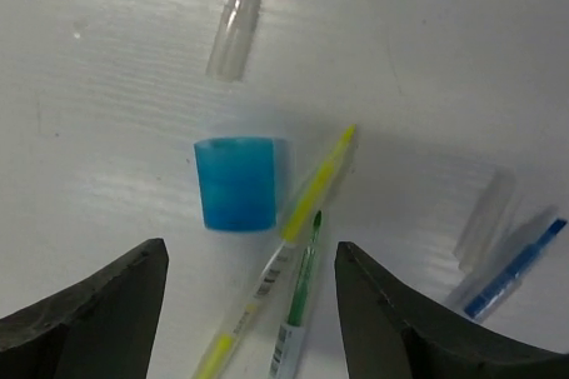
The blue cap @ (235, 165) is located 0.032 meters from the end effector's fingertips.
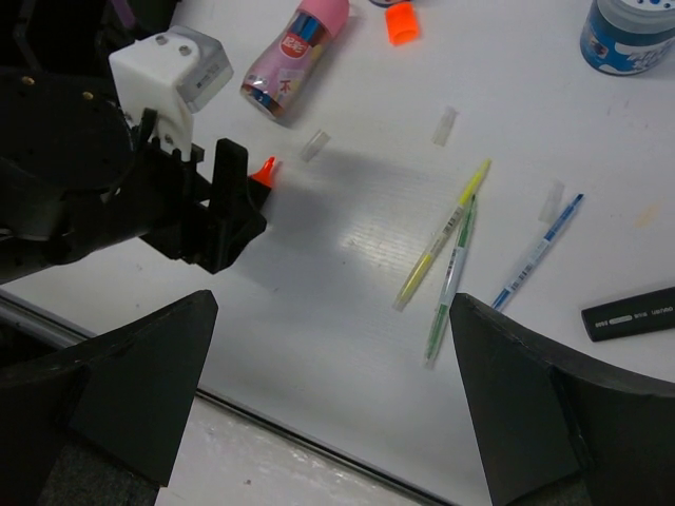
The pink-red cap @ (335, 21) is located 0.326 meters from the end effector's fingertips.
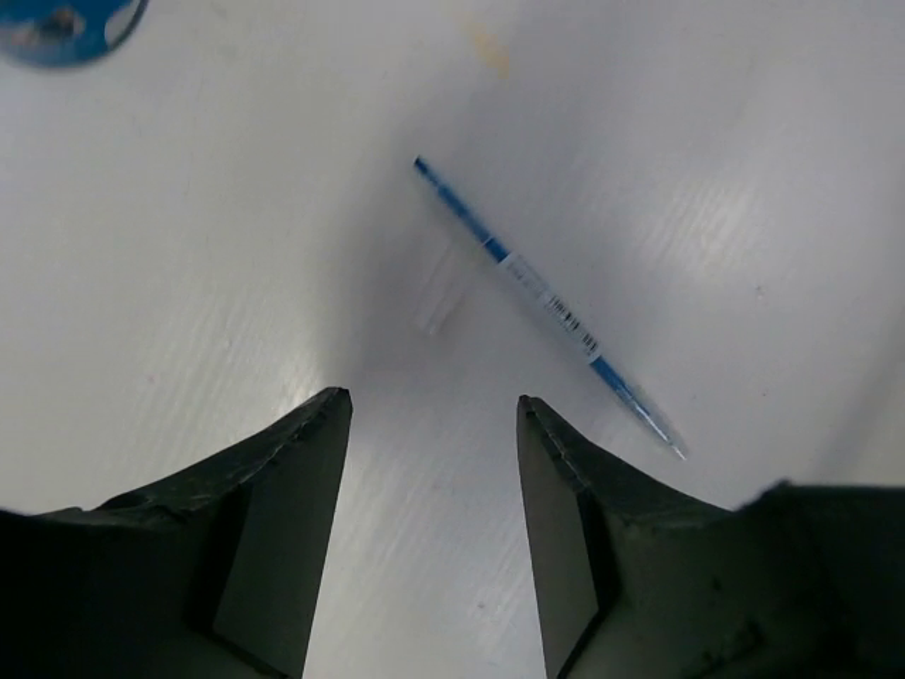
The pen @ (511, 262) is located 0.070 meters from the end effector's fingertips.
